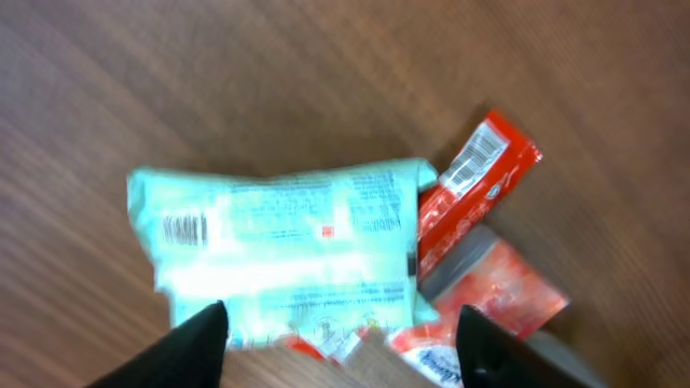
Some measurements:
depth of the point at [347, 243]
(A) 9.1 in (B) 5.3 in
B
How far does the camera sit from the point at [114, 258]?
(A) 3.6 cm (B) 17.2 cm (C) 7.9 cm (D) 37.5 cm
B
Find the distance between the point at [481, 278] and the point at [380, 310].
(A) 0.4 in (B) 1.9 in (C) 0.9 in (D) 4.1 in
B
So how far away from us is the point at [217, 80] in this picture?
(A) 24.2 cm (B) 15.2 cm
B
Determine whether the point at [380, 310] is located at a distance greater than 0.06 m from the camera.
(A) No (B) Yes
B
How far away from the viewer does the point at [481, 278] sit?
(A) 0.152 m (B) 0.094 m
A
